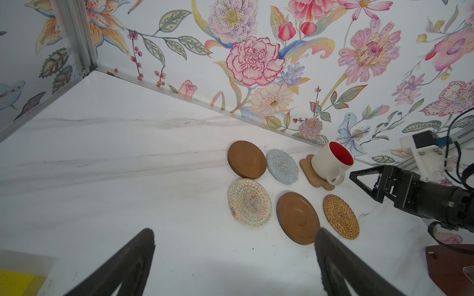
On which side should I place a label so it stays clear of the white mug, left or right?
left
If the photo were flipped vertically, which side would the white mug be on, left or right?
right
